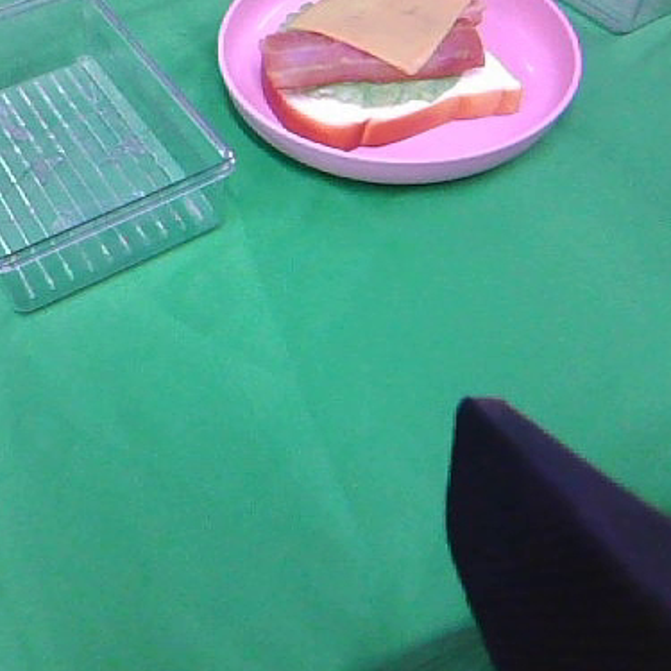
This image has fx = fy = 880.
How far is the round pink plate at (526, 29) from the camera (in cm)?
50.4
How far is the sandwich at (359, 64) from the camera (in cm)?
51.3
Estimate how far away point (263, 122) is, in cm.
48.5
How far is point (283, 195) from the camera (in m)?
0.489
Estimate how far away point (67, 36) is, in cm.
56.2
